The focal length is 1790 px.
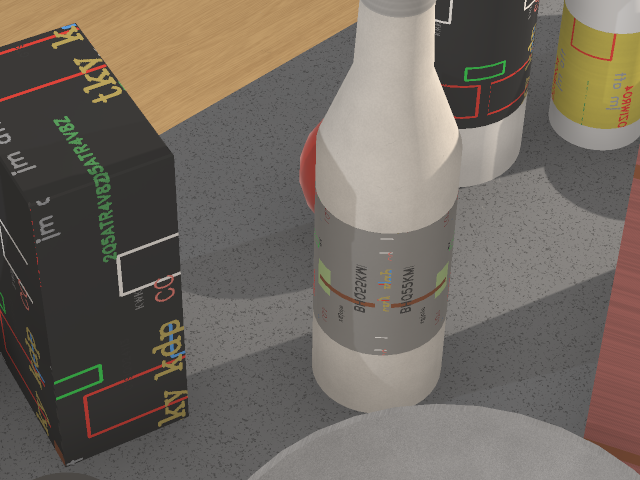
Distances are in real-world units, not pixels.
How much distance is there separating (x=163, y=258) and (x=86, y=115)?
67 millimetres

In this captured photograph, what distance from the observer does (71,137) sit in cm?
69.9

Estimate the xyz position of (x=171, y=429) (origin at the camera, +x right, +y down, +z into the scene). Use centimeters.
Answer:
(-6.6, 8.5, 80.2)

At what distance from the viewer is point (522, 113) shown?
2.988 feet

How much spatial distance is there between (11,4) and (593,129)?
147.2 centimetres

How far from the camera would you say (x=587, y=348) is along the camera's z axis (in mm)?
840

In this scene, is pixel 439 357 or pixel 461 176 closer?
pixel 439 357

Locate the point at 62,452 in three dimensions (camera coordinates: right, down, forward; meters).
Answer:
(-0.112, 0.092, 0.779)

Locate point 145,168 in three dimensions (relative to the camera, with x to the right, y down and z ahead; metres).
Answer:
(-0.067, -0.028, 0.690)

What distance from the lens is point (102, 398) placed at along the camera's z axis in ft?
2.515

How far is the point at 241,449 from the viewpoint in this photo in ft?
2.605

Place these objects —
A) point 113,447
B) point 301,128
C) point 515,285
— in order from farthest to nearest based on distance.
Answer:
1. point 301,128
2. point 515,285
3. point 113,447

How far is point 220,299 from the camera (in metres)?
0.858

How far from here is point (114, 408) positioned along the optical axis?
775mm

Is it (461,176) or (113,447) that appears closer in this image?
(113,447)

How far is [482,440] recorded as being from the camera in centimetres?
72.7

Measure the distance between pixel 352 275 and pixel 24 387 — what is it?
165 millimetres

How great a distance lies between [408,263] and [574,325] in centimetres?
14.0

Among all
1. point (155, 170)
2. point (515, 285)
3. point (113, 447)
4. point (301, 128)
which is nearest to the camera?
point (155, 170)

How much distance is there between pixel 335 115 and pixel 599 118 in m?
0.249

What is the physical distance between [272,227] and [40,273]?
214 mm

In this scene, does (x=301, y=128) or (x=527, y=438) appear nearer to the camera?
(x=527, y=438)

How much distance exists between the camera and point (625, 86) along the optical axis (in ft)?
2.977
